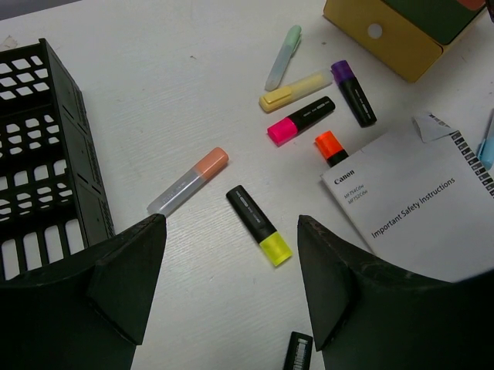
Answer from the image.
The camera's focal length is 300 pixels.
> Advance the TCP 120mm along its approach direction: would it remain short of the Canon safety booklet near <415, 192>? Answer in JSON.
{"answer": true}
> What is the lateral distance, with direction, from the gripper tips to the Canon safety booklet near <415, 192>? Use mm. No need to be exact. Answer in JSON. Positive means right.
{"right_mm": 222}
